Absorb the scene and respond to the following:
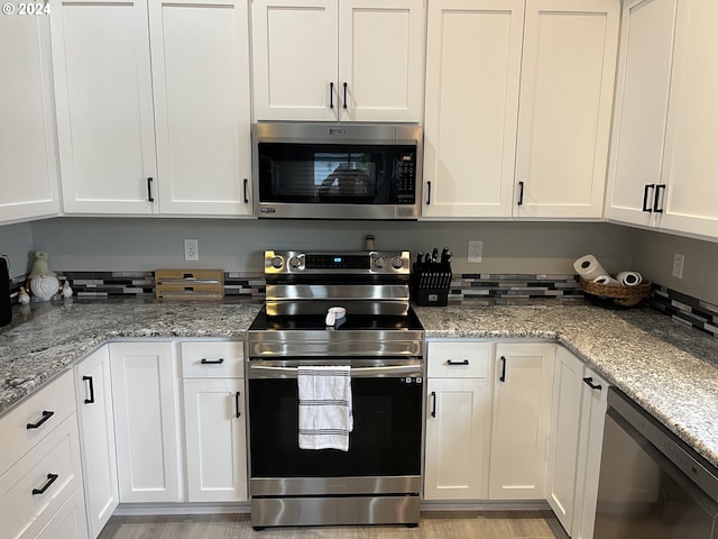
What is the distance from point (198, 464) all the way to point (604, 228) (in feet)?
7.54

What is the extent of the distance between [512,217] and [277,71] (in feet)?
4.06

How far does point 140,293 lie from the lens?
2.77m

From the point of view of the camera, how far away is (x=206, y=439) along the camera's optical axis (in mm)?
2289

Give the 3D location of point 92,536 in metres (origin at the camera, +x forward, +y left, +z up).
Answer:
(2.07, 1.04, -1.04)

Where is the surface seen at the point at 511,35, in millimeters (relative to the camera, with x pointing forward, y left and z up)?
(2309, -661, 1017)

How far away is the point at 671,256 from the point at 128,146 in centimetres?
254

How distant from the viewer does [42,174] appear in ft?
7.37

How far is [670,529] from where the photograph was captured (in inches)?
55.5

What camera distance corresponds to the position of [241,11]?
2.26 meters

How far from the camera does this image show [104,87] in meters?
2.31

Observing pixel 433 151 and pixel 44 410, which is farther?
pixel 433 151

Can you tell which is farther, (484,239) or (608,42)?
(484,239)

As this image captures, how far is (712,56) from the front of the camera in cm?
171

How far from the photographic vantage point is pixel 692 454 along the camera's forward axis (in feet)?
4.41

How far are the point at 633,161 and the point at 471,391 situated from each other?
1179mm

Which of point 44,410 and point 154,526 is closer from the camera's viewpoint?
point 44,410

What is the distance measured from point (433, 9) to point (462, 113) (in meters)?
0.45

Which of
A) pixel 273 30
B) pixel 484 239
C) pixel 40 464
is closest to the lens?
pixel 40 464

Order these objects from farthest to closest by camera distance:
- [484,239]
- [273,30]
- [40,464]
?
[484,239] → [273,30] → [40,464]

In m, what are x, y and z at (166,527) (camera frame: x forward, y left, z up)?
(2.35, 0.85, -1.14)

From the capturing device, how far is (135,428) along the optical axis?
2.27 metres

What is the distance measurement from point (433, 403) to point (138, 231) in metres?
1.71
